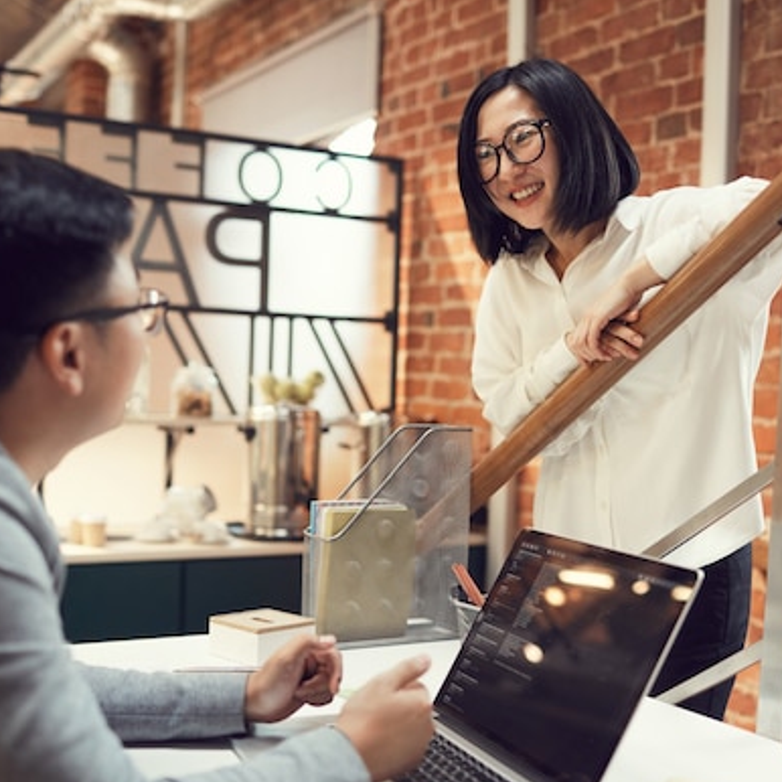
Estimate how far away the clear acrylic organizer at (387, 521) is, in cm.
173.9
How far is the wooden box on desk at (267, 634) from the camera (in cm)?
158.1
